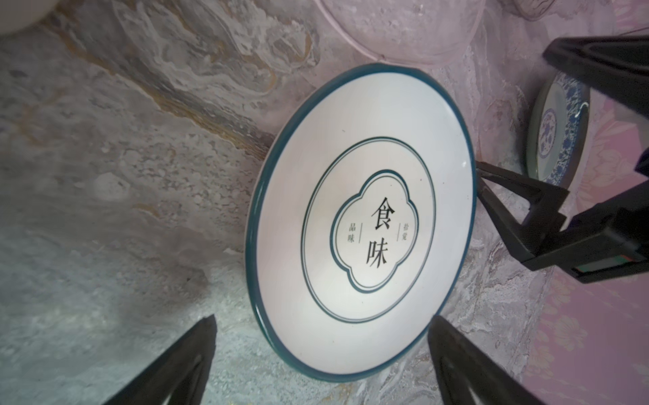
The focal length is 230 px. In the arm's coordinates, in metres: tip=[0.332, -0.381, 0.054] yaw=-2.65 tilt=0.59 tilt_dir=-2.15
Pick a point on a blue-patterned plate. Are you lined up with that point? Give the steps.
Blue-patterned plate: pixel (558, 133)
Going straight down, the gripper lands at: (288, 290)
Offset right in the image ~ 0.375 m
Offset up in the image ~ 0.088 m
Image right, in the arm's axes = (cos(yaw), sin(yaw)) = (cos(-2.65), sin(-2.65)) = (-0.882, -0.472)
Image up, in the arm's axes = (-sin(yaw), cos(yaw)) = (0.472, -0.882)
Move = offset right * image right + offset up * image up = 0.375 * (-0.882, -0.472) + 0.088 * (0.472, -0.882) = (-0.289, -0.255) m
Goal = tip + move = (0.332, -0.381) + (-0.289, -0.255) = (0.043, -0.636) m
Length of the move = sqrt((-0.289)**2 + (-0.255)**2) = 0.385 m
Lined up (within 0.02 m)? 0.385 >= 0.02, so no
